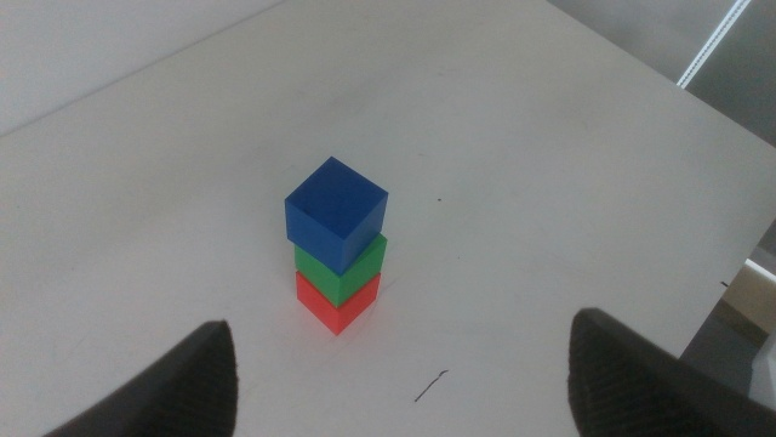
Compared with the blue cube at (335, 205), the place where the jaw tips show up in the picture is lower.
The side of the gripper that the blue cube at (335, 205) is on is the left.
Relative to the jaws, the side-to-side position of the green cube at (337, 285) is 4 cm to the left.
